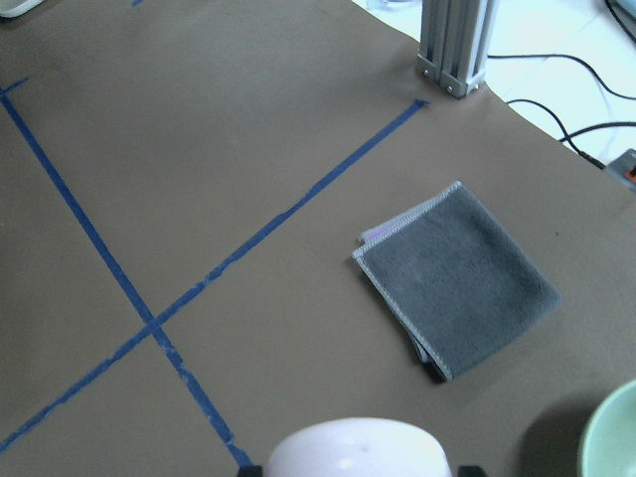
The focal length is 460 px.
[INFO] estimated depth of the surface at (404, 52): 20.3in.
[INFO] larger camera distance the surface at (28, 83) or the surface at (160, 462): The surface at (28, 83).
[INFO] Euclidean distance the surface at (356, 368) to the surface at (404, 52): 13.8in.
[INFO] the surface at (343, 214) observed depth: 17.4in.
[INFO] the surface at (301, 193) z-depth: 18.1in.
[INFO] the surface at (184, 73) → the surface at (343, 214) length: 11.0in.
[INFO] depth at the surface at (356, 368): 15.0in.
